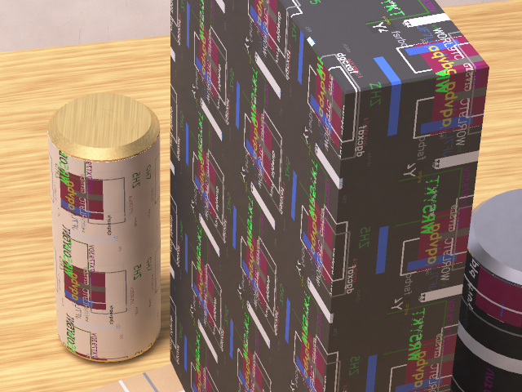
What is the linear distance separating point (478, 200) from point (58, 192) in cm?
28.0

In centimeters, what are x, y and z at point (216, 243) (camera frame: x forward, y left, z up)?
(84.4, 2.0, -2.1)

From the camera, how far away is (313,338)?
73.9 cm

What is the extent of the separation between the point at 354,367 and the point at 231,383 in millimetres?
140

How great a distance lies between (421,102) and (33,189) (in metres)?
0.455

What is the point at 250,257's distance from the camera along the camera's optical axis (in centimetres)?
79.8

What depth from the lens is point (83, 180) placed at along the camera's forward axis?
89.8 centimetres

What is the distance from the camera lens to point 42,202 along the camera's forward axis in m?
1.073

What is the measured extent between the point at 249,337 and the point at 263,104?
0.411ft

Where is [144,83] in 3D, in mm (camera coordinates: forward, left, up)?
(1170, 71, 68)

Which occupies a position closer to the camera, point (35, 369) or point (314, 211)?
point (314, 211)

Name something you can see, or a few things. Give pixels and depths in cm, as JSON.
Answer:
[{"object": "can", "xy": [106, 225], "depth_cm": 91.2}]

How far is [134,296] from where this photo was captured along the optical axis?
945 millimetres

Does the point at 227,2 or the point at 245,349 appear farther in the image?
the point at 245,349

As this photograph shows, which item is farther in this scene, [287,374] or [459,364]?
[459,364]

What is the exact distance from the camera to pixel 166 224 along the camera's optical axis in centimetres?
106.1

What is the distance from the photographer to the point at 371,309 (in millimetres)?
720

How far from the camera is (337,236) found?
2.269 ft
